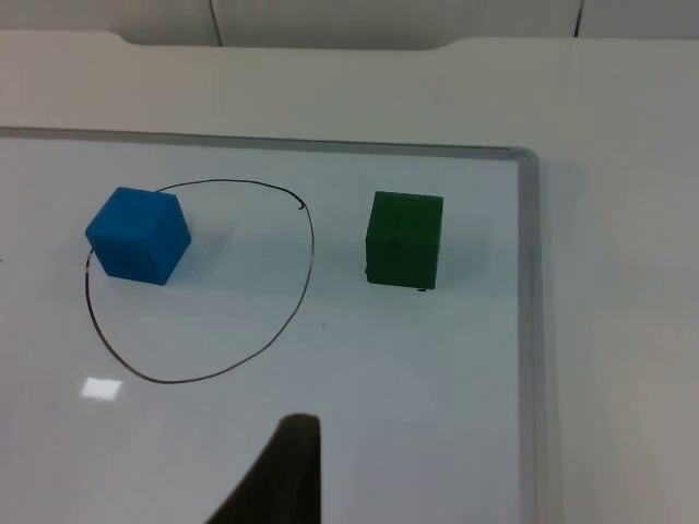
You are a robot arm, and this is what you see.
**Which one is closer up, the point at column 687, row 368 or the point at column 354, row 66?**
The point at column 687, row 368

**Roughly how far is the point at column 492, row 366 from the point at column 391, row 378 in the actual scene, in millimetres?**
66 millimetres

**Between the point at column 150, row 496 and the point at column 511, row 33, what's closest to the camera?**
The point at column 150, row 496

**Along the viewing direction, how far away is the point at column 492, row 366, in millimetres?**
434 millimetres

